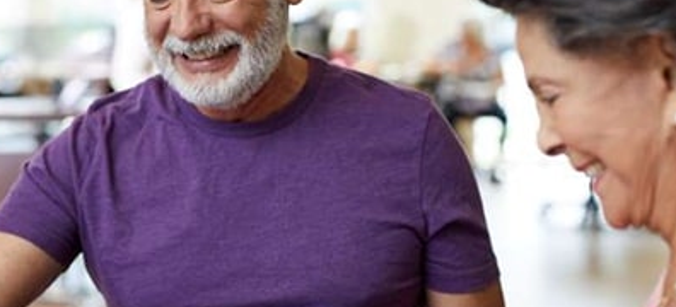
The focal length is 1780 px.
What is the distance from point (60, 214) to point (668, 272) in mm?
949

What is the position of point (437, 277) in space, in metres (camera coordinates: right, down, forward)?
(0.12, 0.15, 2.17)

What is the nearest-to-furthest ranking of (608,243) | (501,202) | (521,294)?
(521,294) < (608,243) < (501,202)

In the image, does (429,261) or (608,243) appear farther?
(608,243)

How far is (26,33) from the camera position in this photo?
14.0m

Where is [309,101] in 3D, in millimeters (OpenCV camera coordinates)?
(-35, -65, 2216)

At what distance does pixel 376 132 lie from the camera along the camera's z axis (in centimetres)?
220

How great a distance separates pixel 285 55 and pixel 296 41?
10195 mm

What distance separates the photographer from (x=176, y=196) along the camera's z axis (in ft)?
7.17

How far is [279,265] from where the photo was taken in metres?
2.13

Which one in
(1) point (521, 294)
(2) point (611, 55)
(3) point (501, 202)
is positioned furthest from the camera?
(3) point (501, 202)

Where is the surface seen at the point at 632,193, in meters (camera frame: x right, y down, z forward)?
(0.23, 0.03, 1.41)

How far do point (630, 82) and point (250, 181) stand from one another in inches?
34.8

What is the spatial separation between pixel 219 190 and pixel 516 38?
82 cm

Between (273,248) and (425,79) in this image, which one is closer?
(273,248)

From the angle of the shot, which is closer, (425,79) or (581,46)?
(581,46)

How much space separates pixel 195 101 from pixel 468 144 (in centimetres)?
1092

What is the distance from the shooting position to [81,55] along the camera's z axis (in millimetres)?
12534

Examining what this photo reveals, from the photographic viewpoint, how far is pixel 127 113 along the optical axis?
7.43 feet

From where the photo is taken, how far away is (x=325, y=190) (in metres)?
2.16

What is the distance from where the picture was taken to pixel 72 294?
7.42m

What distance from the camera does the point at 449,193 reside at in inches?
85.9

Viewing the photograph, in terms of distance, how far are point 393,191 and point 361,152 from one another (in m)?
0.07
